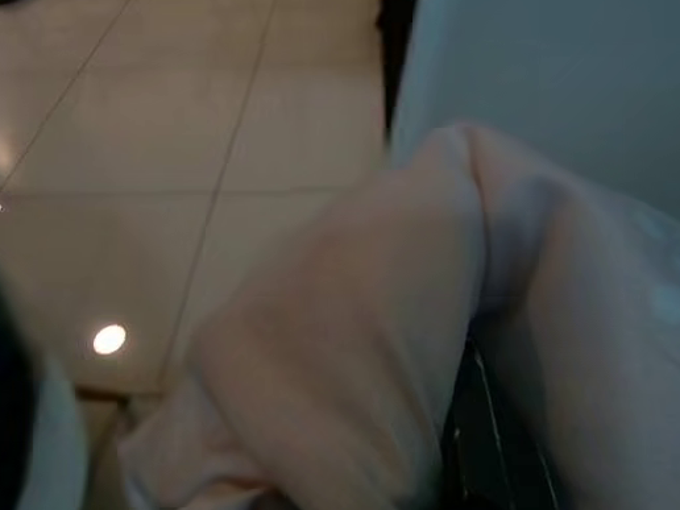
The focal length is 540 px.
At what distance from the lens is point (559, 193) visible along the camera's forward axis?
92 mm

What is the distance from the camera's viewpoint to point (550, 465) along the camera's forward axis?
0.074 m

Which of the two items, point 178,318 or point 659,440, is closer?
point 659,440

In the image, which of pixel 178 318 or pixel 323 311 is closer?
pixel 323 311

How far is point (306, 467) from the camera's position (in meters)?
0.068

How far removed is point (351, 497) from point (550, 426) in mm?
32

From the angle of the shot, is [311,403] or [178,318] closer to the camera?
[311,403]

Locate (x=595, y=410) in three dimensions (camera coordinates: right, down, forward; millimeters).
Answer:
(35, 22, 72)

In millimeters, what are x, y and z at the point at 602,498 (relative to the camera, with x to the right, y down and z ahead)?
(34, 32, 66)

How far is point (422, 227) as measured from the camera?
0.087 metres

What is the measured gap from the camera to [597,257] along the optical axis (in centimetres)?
8.3

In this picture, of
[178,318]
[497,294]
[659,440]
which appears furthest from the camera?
[178,318]

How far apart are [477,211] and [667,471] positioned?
4.8 centimetres

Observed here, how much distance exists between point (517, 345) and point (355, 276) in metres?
0.031

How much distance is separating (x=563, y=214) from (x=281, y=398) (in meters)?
0.055

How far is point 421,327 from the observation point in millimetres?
79

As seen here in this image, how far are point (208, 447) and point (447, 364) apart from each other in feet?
0.133

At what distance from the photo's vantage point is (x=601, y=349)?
7.5 centimetres

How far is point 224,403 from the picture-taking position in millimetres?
81

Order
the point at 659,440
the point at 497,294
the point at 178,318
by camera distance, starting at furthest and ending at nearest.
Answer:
the point at 178,318 → the point at 497,294 → the point at 659,440

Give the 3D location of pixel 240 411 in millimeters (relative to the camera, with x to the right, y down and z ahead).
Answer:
(-14, 23, 78)

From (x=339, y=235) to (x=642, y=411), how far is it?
52 millimetres

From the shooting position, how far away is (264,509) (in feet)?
0.242
